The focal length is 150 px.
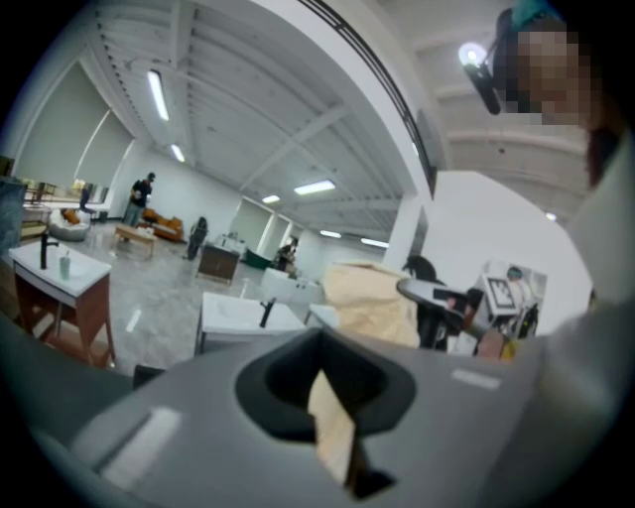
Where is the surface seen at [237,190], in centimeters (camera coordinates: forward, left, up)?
(462.6, 283.3, 222.3)

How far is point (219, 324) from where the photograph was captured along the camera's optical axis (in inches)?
26.18

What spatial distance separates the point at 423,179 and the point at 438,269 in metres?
1.44

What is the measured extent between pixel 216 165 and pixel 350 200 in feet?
13.68

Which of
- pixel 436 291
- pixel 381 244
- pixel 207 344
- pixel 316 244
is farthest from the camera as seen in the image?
pixel 316 244

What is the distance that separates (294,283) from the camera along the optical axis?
3586 millimetres

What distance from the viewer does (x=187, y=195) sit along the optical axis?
371.1 cm

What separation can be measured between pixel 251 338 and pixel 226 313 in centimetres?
22.5

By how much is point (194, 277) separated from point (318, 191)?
3436 millimetres

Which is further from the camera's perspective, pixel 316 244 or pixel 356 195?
pixel 316 244

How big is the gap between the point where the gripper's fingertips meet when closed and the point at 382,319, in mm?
125

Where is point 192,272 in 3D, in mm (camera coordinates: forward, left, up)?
(2675, 2734, -418)

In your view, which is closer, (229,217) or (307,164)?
(307,164)

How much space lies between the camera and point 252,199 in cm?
479.1

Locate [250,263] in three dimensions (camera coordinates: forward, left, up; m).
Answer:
(5.429, 2.611, -0.394)

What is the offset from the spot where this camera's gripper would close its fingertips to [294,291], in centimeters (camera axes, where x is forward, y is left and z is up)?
(352.5, 61.5, -90.0)

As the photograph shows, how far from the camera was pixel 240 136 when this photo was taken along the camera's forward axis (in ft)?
7.18

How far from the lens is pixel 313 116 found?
1.46m

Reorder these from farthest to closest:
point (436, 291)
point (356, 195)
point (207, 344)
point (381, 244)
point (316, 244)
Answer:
point (316, 244), point (381, 244), point (356, 195), point (207, 344), point (436, 291)

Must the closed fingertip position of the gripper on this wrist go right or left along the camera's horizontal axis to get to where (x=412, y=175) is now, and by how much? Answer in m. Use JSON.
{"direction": "right", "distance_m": 1.157}

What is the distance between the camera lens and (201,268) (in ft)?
8.48

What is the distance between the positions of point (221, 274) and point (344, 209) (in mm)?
3414

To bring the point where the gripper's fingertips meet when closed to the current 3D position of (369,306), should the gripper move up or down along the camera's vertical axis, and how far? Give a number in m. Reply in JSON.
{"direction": "down", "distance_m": 0.025}

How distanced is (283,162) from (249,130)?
923mm

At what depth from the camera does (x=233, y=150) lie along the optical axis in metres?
2.72

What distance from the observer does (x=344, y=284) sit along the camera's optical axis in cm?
23.0
